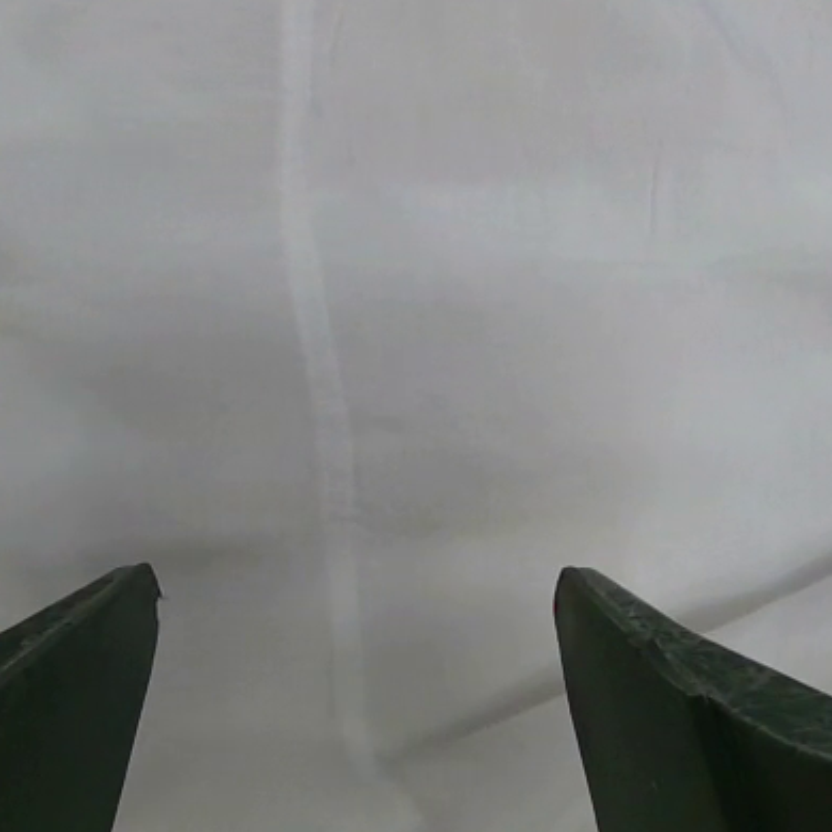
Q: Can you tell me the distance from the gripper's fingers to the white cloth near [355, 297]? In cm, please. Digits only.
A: 7.9
